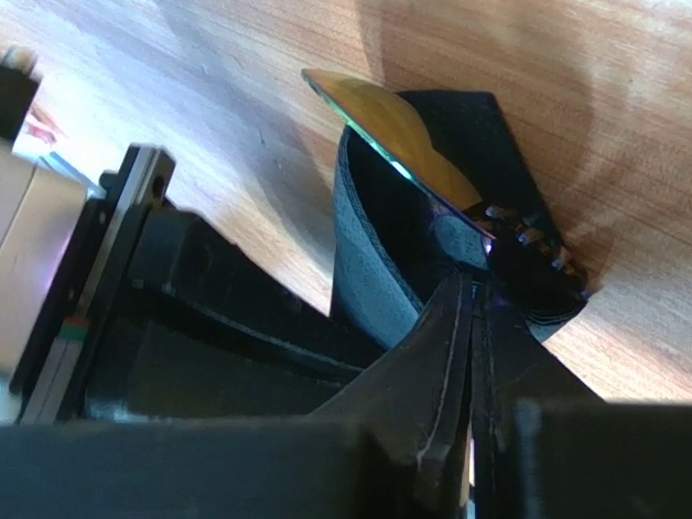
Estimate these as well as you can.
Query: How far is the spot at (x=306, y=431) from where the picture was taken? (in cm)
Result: 3.5 cm
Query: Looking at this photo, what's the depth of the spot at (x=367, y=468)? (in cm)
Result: 3.9 cm
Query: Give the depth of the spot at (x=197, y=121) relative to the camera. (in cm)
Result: 25.2 cm
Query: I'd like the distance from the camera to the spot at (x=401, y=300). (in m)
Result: 0.149 m
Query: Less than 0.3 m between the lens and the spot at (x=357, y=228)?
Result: yes
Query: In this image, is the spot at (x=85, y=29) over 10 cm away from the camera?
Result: yes
